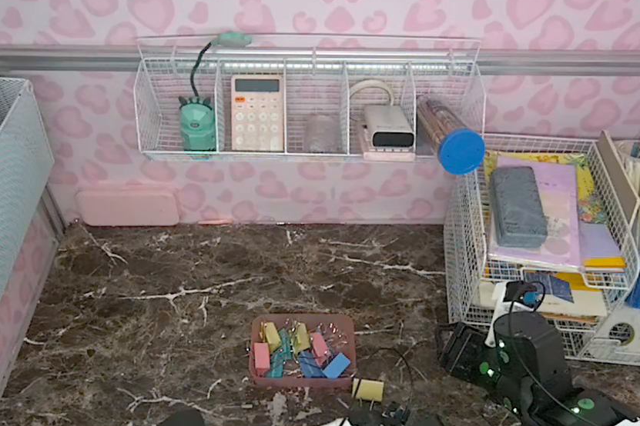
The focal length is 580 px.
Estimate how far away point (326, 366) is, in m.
0.983
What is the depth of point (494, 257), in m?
0.889
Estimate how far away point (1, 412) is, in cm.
96.8
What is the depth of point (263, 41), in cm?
96.6
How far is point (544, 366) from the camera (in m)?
0.610
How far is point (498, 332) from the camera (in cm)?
62.7
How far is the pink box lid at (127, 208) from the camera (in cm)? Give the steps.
True span ~ 22.2 cm
Endpoints: (75, 208), (179, 208)
Span in pixels = 179 - 75 = 104 px
Distance from the camera = focal length * true span / span in pixels = 580 * 22.2 / 104 = 123.8 cm
